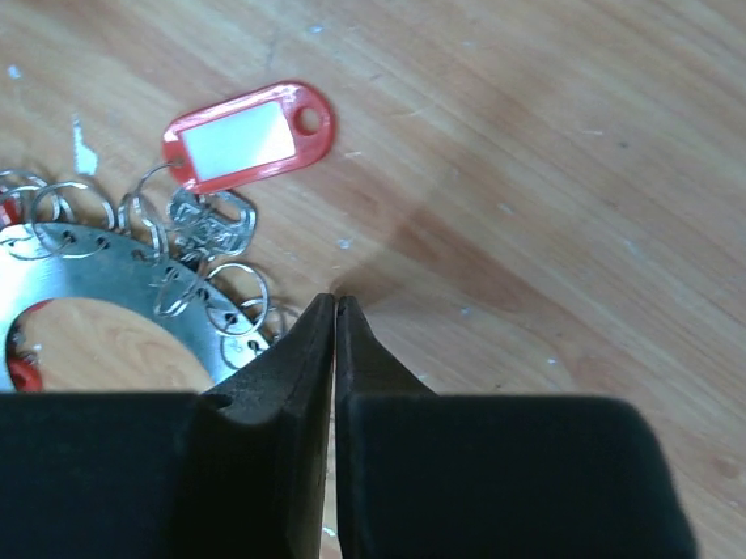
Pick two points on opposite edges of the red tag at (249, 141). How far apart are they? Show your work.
Actual size: about 2.1 cm
Edges: (237, 98), (261, 178)
Size in the image = sqrt((261 - 237)^2 + (178 - 98)^2) = 84 px
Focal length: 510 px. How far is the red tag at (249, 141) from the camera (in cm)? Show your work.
Depth = focal length * actual size / size in the image = 510 * 2.1 / 84 = 12.8 cm
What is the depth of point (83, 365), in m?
0.190
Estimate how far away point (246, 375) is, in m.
0.088
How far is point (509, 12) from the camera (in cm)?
11.0
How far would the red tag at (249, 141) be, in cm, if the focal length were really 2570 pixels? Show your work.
Depth = focal length * actual size / size in the image = 2570 * 2.1 / 84 = 64.2 cm
